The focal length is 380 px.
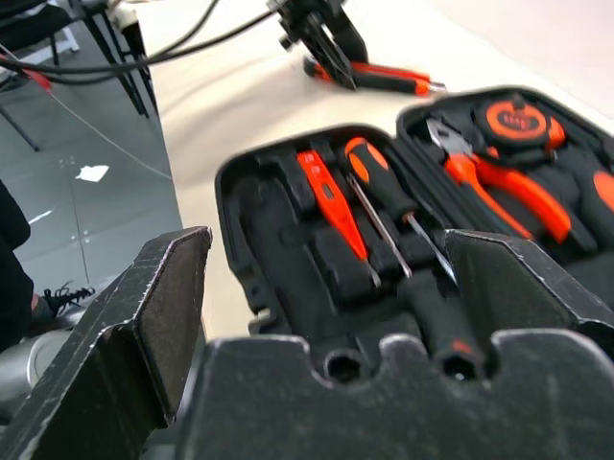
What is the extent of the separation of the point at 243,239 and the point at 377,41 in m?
0.318

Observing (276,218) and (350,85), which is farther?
(350,85)

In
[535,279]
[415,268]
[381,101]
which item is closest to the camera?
[535,279]

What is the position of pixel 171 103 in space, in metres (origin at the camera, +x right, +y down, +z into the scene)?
(-0.137, -0.130, 0.393)

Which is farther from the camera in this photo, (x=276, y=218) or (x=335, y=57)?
(x=335, y=57)

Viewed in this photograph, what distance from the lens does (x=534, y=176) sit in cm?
25.8

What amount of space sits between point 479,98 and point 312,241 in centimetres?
20.1

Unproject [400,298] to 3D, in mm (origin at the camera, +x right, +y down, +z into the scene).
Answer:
(56, 41, 217)

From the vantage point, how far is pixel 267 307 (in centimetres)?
20.9

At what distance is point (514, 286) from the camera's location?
0.072 meters

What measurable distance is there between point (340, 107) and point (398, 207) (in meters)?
0.153

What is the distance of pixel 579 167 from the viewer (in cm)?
25.9

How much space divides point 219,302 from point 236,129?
0.185 meters

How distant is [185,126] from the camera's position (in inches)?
14.38

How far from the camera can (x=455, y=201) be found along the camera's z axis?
24.9 cm

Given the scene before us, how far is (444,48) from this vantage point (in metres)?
0.412

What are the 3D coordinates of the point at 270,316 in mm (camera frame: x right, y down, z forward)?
(-18, 48, 204)

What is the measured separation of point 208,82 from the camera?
411mm

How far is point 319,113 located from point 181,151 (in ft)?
0.436

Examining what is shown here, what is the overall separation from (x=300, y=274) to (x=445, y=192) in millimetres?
112

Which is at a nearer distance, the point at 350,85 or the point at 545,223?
the point at 545,223

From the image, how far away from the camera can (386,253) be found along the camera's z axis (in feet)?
0.755

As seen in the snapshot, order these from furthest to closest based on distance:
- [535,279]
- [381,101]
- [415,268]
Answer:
[381,101]
[415,268]
[535,279]
